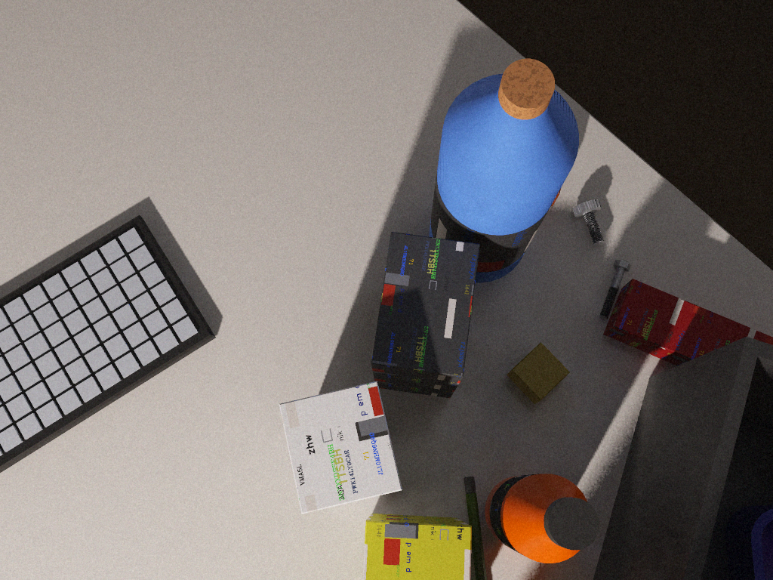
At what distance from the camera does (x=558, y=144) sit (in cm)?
55.0

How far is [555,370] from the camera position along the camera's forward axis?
2.444ft

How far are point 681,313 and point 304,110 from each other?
380mm

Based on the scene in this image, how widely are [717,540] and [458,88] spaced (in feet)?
1.49

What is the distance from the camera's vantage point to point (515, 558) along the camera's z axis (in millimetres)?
747

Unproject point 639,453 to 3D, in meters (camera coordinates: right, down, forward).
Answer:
(0.204, 0.132, 0.726)

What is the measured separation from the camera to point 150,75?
0.84 m

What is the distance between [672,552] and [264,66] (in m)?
0.55

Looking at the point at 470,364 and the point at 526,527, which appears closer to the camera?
the point at 526,527

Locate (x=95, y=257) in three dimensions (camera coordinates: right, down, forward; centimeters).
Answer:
(-25.5, -2.8, 78.8)

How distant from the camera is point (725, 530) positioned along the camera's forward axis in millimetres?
747

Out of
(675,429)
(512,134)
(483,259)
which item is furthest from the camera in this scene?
(483,259)

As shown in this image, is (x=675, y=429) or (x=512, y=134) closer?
(x=512, y=134)

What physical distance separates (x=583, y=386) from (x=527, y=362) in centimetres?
6.5

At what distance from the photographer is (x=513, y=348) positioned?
30.87 inches

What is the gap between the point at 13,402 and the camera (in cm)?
76.2

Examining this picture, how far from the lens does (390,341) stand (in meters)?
0.63
